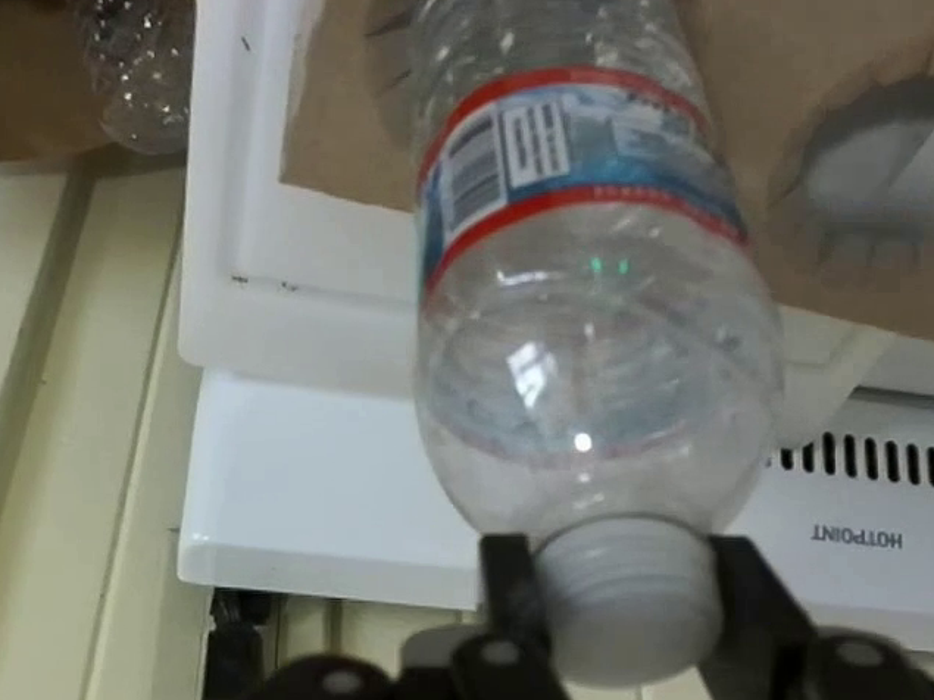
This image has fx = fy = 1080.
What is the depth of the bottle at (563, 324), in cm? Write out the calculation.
Real size ≈ 5.9 cm
Endpoints: (417, 326), (778, 322)
Size in pixels = √((778 - 417)² + (326 - 322)²) = 361 px
Depth = focal length · real size / size in pixels = 1080 · 5.9 / 361 = 17.7 cm
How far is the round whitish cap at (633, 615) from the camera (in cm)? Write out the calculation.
Real size ≈ 2.5 cm
Endpoints: (615, 518), (646, 682)
Size in pixels = √((646 - 615)² + (682 - 518)²) = 167 px
Depth = focal length · real size / size in pixels = 1080 · 2.5 / 167 = 16.2 cm
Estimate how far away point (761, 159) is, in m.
0.28
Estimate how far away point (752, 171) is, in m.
0.29
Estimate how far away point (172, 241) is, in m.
0.66
